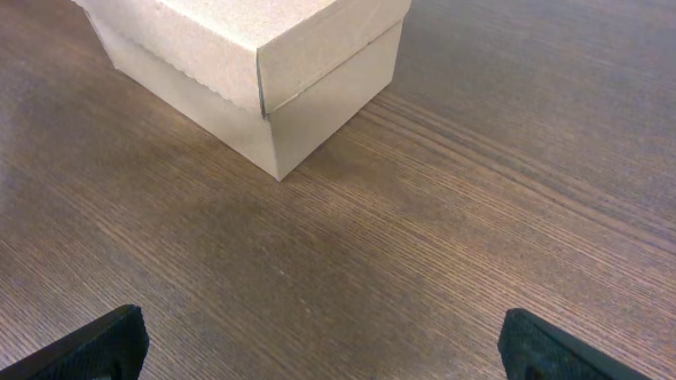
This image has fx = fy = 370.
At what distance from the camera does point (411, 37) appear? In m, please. The depth is 0.346 m.
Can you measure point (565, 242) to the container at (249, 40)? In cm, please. My estimate is 21.2 cm.
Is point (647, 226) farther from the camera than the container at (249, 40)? Yes
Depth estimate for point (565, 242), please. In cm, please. Depth: 22.8 cm.
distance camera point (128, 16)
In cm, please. I'd say 21.8 cm.
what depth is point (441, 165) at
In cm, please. It's roughly 25.8 cm from the lens.
